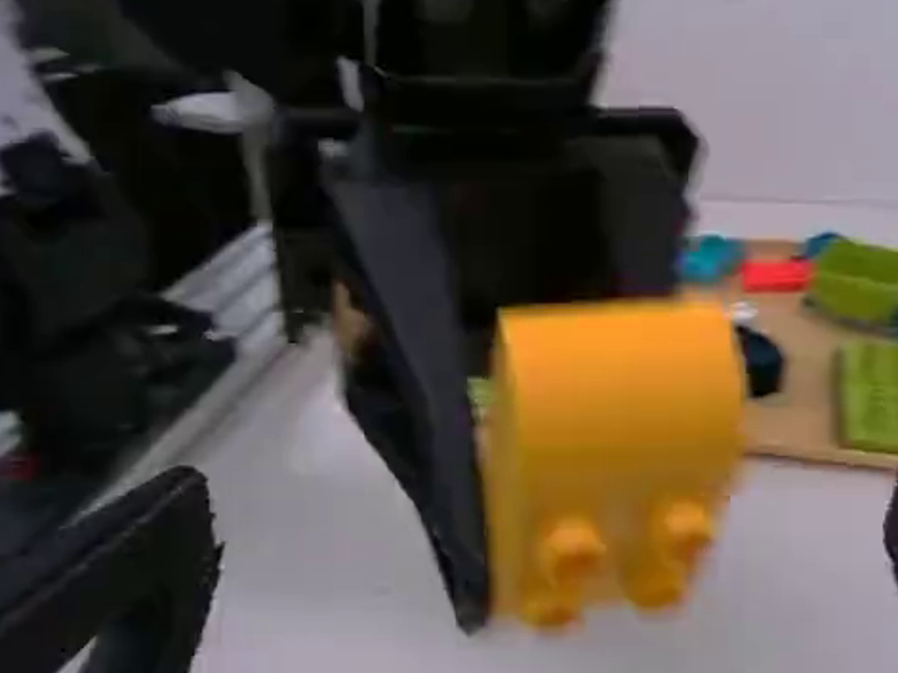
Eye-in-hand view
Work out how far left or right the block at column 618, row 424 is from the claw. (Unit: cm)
right: 0.8 cm

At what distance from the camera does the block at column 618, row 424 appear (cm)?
9.4 cm

